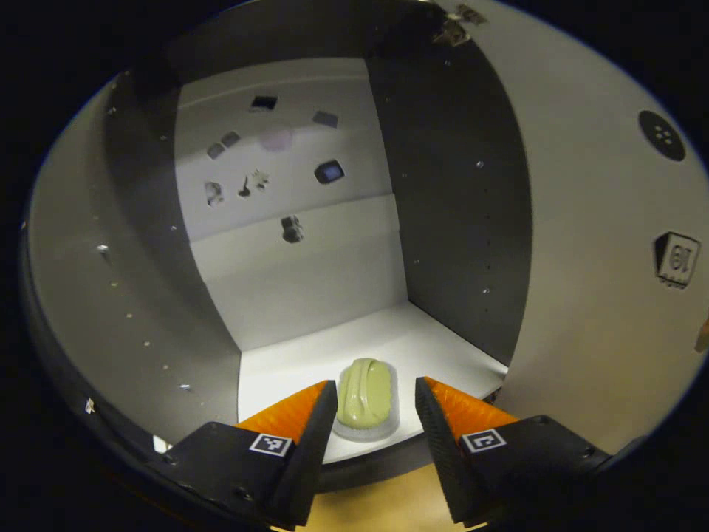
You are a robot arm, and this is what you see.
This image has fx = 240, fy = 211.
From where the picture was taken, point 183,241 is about 294 millimetres away.
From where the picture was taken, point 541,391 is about 158 millimetres away.
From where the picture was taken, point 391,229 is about 427 millimetres away.
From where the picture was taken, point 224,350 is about 317 millimetres away.
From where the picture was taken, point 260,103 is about 291 millimetres away.
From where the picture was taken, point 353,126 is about 356 millimetres away.
